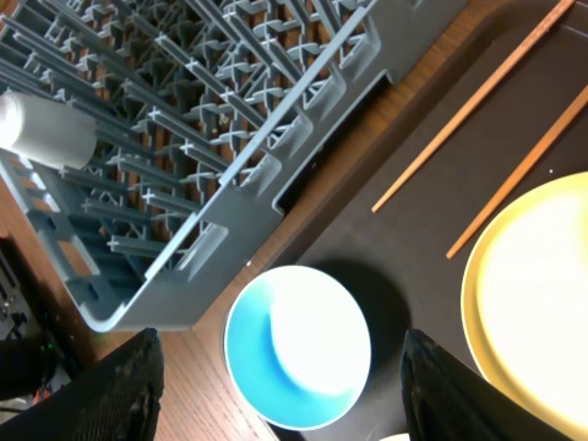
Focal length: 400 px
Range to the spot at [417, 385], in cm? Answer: 8.0
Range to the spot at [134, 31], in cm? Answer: 48.3
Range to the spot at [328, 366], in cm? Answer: 32.7
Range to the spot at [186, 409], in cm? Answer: 38.2
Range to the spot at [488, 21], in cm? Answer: 33.2
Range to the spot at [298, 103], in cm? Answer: 28.9
